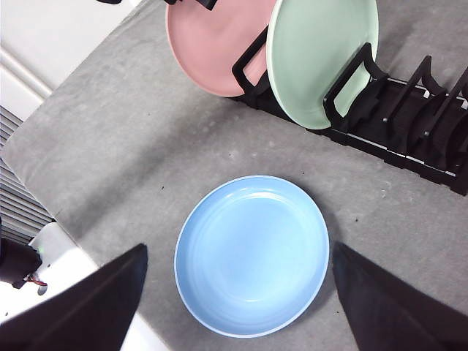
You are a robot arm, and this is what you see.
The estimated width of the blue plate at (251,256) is 19.4 cm.
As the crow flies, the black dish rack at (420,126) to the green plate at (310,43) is 16.9 cm.
